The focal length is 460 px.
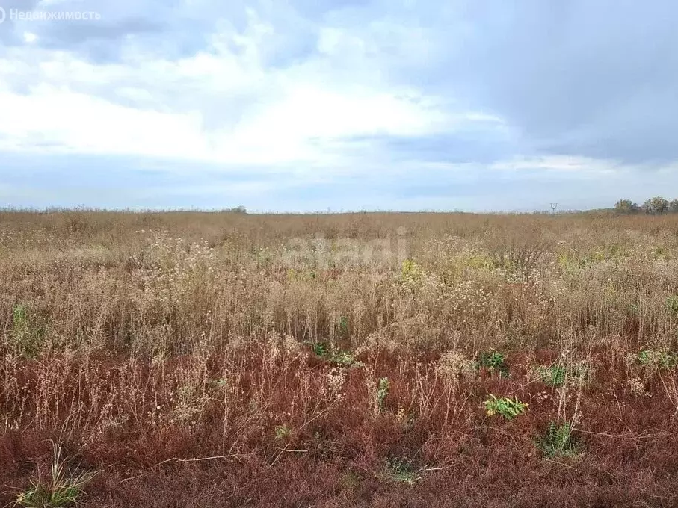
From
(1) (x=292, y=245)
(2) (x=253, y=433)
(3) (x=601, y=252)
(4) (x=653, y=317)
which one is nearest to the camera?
(2) (x=253, y=433)

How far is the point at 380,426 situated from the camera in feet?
11.1

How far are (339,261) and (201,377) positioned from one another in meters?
5.91

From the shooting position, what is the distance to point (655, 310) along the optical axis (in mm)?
5478

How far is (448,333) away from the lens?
5.04 metres

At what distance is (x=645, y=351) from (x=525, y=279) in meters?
3.91

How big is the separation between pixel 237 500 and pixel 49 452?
1404 mm

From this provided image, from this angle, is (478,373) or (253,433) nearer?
(253,433)

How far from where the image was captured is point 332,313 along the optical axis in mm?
5509

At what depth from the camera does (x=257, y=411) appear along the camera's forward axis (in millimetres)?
3532

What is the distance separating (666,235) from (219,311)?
50.9 feet

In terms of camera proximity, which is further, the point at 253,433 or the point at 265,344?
the point at 265,344

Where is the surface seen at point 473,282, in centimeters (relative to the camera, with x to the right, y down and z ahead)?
(180, 38, 608)

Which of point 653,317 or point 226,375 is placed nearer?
point 226,375

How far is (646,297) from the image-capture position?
577cm

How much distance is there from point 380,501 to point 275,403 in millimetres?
1264

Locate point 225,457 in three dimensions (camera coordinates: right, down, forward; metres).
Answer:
(-0.77, 1.37, 3.09)

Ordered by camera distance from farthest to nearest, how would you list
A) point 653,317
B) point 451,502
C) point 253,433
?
point 653,317
point 253,433
point 451,502

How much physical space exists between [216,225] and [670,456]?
649 inches

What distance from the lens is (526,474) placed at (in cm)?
292

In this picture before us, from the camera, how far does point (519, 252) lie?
1115 centimetres

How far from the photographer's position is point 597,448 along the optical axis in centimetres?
320

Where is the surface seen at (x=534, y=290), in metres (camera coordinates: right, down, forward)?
(2.78, 0.53, 6.44)
